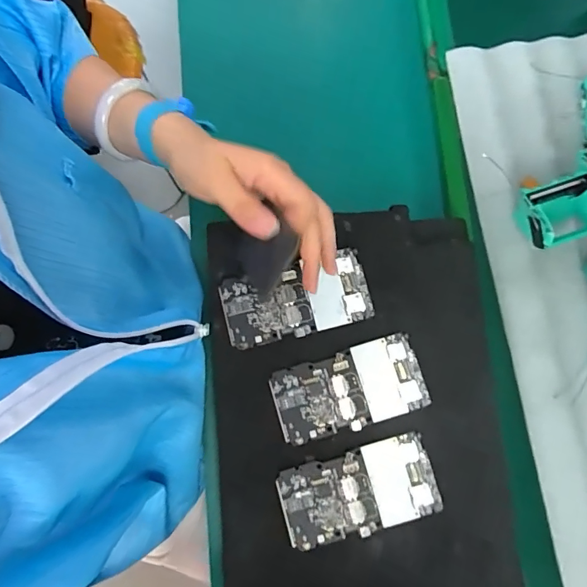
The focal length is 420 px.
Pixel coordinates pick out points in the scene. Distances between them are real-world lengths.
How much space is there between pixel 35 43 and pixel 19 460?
0.980 ft

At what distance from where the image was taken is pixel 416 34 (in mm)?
472

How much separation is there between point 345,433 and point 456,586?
15.8 cm

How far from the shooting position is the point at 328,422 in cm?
35.8

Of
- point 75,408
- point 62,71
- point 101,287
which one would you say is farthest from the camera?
point 62,71

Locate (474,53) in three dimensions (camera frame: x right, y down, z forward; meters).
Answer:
(0.192, -0.254, 0.440)

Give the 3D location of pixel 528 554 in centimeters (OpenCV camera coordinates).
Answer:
(21.4, 23.8, 37.9)

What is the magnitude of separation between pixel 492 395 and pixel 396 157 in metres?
0.303

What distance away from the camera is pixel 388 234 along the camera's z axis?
386 millimetres

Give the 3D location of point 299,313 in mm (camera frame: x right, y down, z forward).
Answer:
(5, 18, 370)

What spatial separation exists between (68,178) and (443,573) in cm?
42.8

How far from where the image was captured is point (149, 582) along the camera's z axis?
55.3 centimetres

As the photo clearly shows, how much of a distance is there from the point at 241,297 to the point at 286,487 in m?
0.166

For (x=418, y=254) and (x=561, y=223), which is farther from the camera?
(x=561, y=223)

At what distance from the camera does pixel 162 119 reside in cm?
31.1

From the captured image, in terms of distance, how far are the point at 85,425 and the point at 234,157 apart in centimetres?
19.2

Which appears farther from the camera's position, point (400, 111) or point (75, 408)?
point (400, 111)

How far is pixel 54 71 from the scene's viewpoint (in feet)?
1.082

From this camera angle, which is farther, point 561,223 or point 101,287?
point 561,223

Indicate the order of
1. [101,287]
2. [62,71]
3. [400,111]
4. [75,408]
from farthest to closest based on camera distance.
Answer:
[400,111]
[62,71]
[101,287]
[75,408]

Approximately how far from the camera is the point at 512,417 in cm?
39.9

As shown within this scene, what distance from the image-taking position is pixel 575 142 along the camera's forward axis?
42.5 cm

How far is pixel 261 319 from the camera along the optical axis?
0.368m
